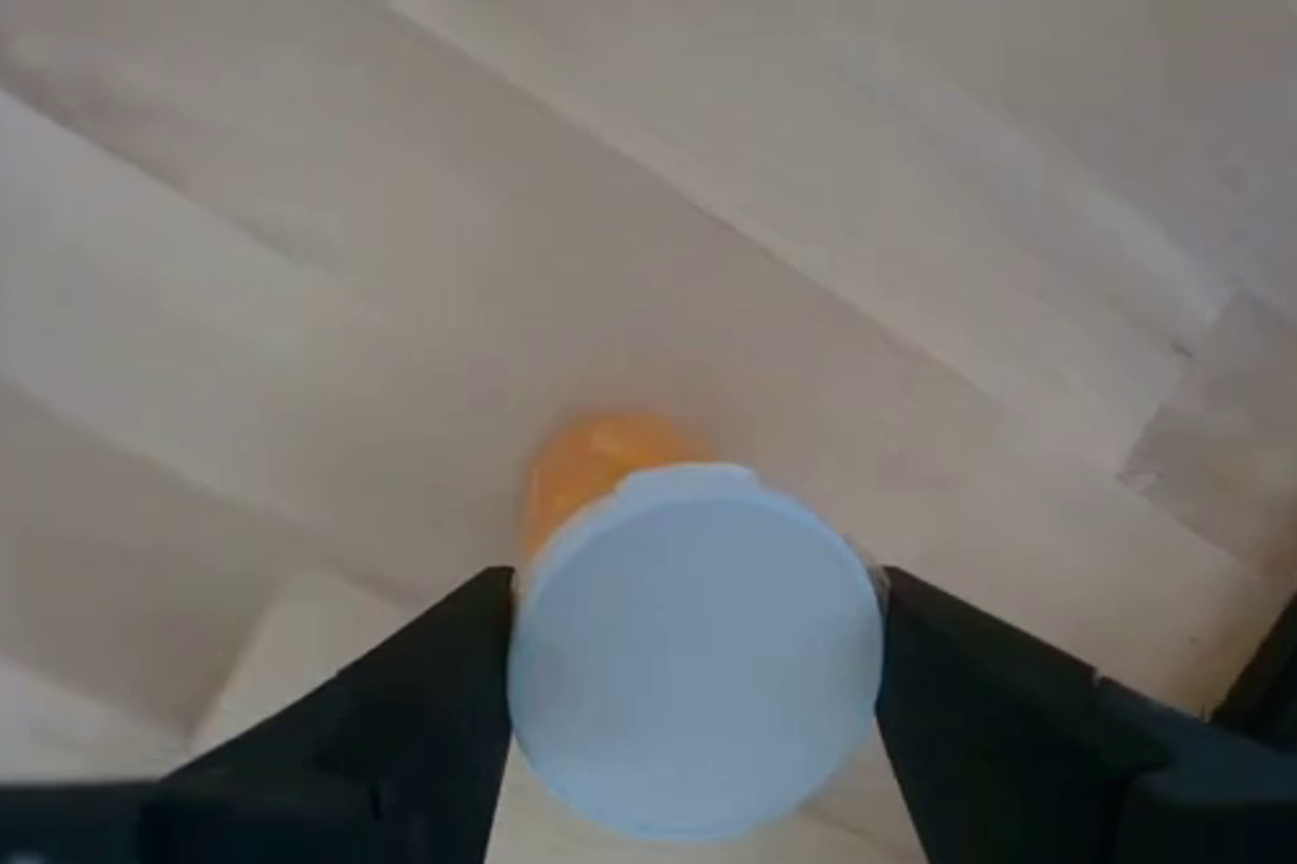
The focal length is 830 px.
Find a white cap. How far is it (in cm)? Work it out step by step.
Pixel: (695, 644)
Endpoints: (694, 465), (694, 839)
Size in pixels = 839 − 465 = 374 px
Actual size ≈ 4.6 cm
Distance = focal length × actual size ÷ size in pixels = 830 × 4.6 ÷ 374 = 10.2 cm
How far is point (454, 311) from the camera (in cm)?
15.8
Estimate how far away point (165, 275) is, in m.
0.152
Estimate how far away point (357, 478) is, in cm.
16.1
